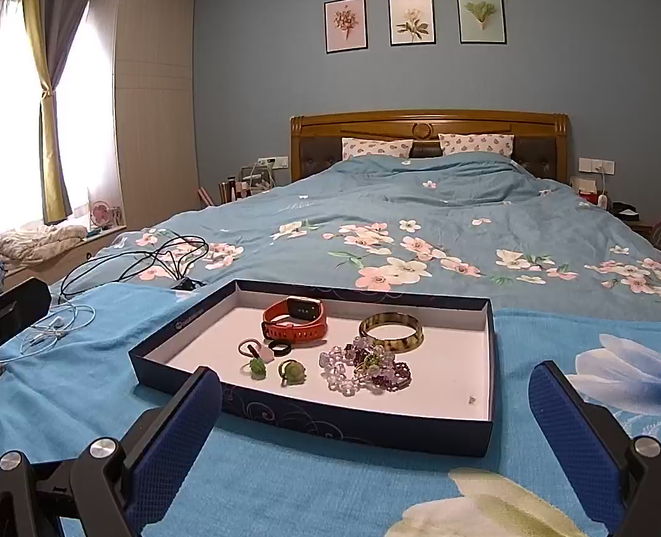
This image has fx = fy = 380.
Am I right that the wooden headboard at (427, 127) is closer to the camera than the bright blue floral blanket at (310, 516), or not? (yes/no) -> No
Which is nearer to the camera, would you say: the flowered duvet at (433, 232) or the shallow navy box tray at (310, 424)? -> The shallow navy box tray
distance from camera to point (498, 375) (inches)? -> 11 inches
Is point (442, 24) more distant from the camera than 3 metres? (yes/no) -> No
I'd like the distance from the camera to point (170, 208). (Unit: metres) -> 2.77 metres
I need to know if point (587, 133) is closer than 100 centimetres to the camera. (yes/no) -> No
